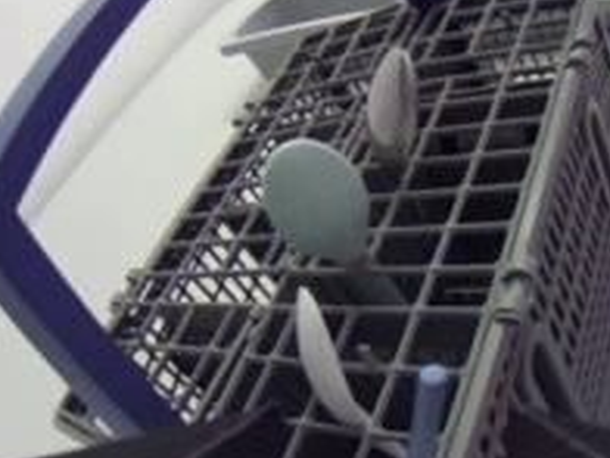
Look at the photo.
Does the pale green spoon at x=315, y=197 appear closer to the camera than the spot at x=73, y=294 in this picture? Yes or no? no
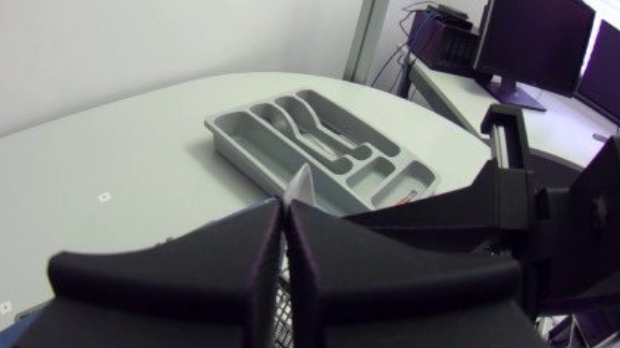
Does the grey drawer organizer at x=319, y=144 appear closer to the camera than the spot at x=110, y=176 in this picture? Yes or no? no
